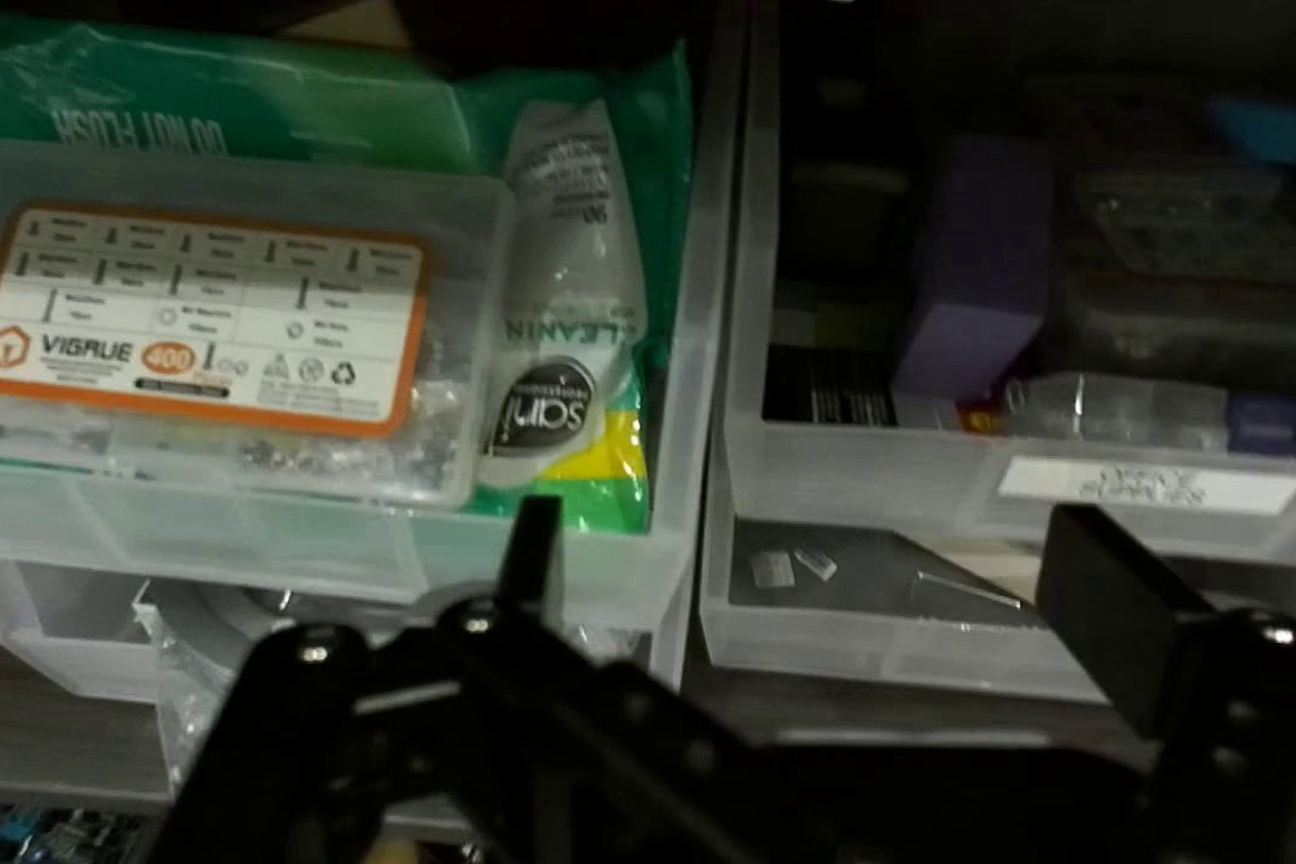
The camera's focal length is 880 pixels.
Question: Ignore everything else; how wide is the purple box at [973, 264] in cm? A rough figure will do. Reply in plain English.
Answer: Around 5 cm across.

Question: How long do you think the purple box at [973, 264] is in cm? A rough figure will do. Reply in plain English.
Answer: Approximately 11 cm.

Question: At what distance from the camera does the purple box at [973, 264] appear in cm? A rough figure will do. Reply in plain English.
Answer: Roughly 32 cm.

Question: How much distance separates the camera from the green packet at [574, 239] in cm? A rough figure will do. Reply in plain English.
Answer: Estimated at 28 cm.

